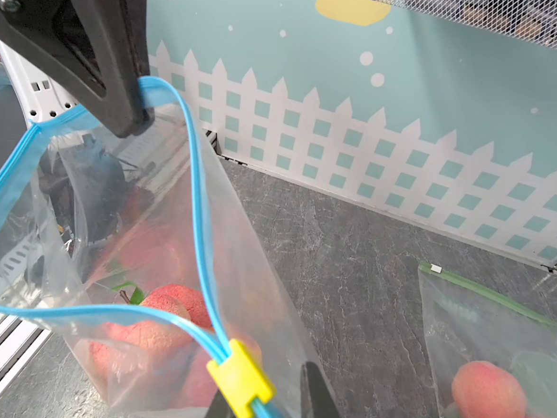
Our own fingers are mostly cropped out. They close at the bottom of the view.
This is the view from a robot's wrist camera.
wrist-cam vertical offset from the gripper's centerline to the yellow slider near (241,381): Up 2.1cm
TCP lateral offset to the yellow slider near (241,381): Left 0.7cm
